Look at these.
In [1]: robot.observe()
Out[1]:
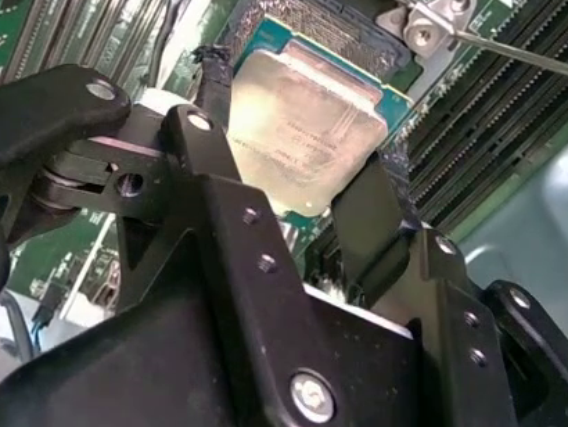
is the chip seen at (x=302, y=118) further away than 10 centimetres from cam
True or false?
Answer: True.
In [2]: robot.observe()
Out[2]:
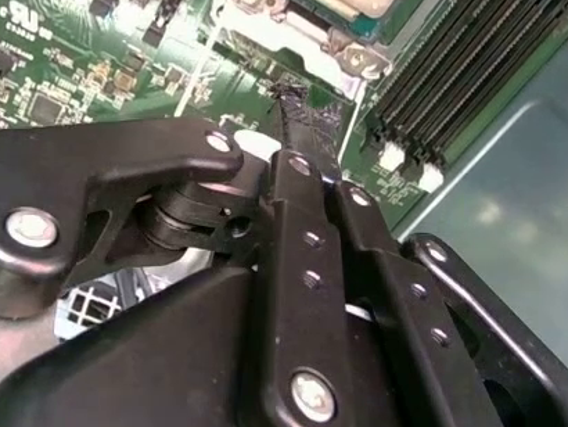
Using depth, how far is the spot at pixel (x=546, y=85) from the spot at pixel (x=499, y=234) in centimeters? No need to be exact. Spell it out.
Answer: Six centimetres.
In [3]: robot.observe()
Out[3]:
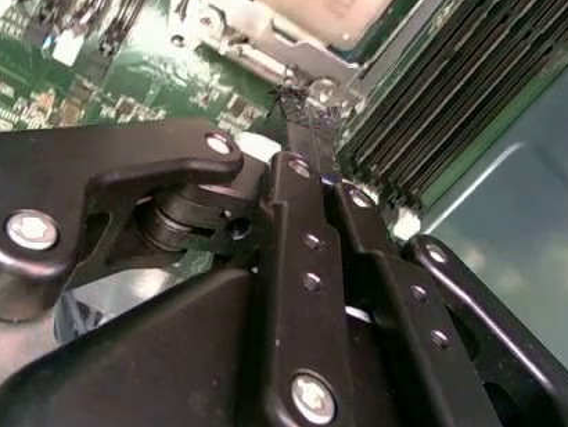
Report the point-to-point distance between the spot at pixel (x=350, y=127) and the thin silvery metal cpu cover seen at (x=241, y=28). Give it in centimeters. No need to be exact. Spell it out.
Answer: Six centimetres.
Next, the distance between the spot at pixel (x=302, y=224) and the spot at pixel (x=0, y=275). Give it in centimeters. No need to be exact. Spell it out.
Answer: Five centimetres.
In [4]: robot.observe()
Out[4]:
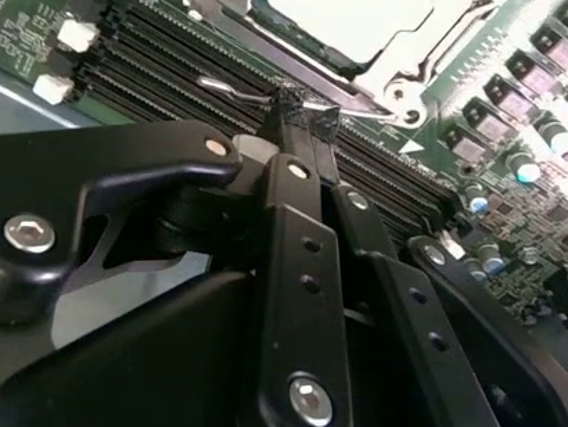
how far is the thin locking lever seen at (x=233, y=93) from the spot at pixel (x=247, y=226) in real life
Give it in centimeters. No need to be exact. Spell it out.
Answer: Eight centimetres.
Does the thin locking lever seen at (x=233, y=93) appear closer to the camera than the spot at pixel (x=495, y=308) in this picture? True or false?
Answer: False.
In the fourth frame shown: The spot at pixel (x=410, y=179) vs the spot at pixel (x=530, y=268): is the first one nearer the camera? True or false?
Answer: True.
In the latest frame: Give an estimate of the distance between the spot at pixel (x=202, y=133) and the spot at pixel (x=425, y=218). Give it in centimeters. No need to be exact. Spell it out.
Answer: Twelve centimetres.
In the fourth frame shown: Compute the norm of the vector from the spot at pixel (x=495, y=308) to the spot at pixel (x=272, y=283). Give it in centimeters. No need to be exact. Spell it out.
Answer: Five centimetres.
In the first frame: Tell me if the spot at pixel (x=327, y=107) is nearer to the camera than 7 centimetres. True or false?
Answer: False.
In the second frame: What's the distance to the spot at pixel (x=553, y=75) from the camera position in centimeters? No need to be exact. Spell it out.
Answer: Twenty-one centimetres.
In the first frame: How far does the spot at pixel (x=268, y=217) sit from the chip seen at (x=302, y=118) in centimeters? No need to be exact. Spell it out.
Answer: Six centimetres.
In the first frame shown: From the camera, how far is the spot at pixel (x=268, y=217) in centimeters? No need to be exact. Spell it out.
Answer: Nine centimetres.
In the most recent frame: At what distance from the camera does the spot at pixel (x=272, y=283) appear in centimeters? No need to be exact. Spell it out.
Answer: Eight centimetres.
